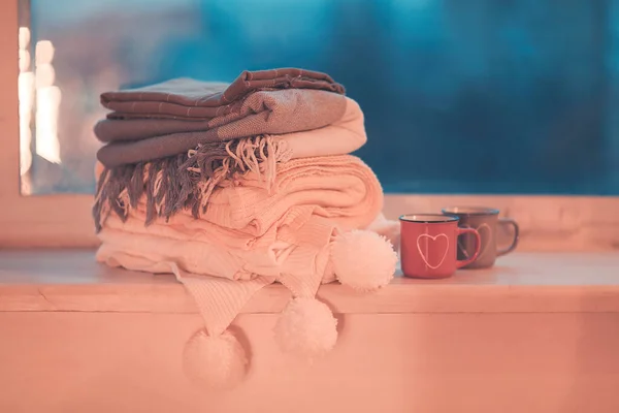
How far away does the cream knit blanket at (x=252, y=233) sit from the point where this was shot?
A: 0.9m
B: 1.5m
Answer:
B
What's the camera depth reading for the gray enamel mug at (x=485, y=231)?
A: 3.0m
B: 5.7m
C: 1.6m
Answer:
C
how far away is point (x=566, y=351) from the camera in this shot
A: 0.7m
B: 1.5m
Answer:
B
